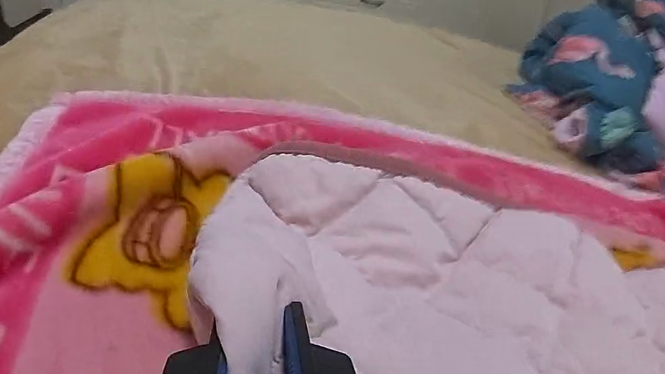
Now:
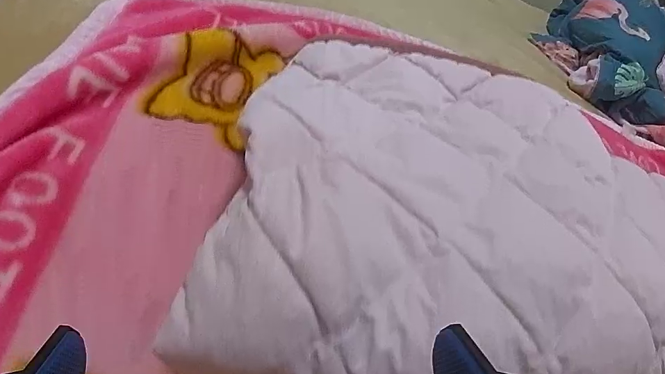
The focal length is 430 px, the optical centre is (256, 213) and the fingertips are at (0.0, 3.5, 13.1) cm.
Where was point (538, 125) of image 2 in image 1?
[562, 276]
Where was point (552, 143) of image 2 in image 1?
[586, 301]
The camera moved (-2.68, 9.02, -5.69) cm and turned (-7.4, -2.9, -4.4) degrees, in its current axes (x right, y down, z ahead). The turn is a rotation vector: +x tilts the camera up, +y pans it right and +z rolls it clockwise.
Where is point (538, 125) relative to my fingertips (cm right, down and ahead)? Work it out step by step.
Same point in image 1: (562, 276)
Lens distortion: too large to triangulate
Estimated depth ≈ 26.4 cm
Right of the camera ≈ 20.9 cm
Down from the camera ≈ -6.6 cm
From the fingertips = (right, down, depth) - fingertips = (20.9, -6.6, 26.4) - (0.0, 3.5, 13.1) = (20.9, -10.1, 13.3) cm
Would the fingertips close on that exact spot? no
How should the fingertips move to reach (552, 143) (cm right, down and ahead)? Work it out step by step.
Same point in image 1: (586, 301)
Lens distortion: too large to triangulate
Estimated depth ≈ 25.0 cm
Right of the camera ≈ 21.1 cm
Down from the camera ≈ -5.0 cm
From the fingertips = (right, down, depth) - fingertips = (21.1, -5.0, 25.0) - (0.0, 3.5, 13.1) = (21.1, -8.5, 11.9) cm
Would the fingertips close on that exact spot? no
